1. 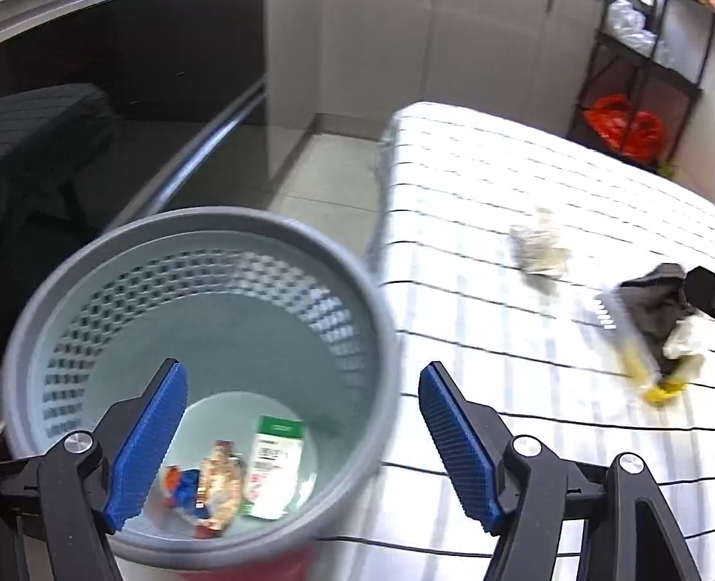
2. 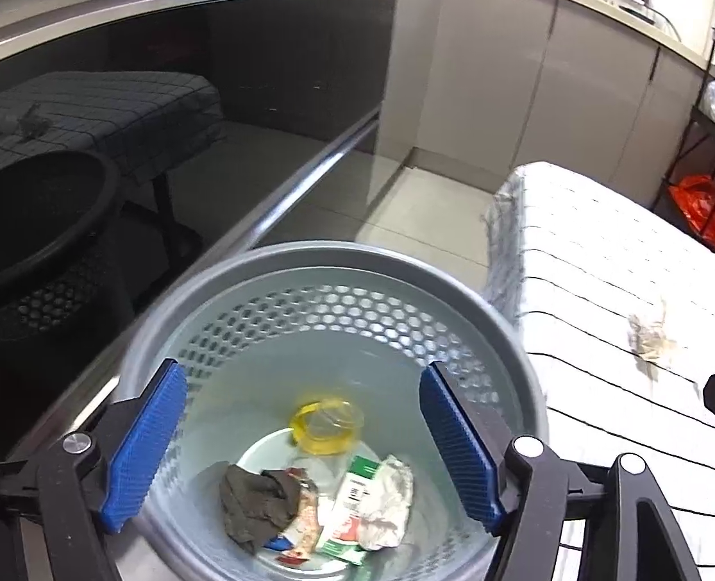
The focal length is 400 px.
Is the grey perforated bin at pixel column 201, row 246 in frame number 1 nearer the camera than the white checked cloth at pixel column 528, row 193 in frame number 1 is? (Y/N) Y.
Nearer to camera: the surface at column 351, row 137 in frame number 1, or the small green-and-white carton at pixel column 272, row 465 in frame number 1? small green-and-white carton at pixel column 272, row 465 in frame number 1
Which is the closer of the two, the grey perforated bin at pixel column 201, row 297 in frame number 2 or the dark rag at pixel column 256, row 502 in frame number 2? grey perforated bin
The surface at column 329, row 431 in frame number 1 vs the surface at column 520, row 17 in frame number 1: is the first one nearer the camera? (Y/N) Y.
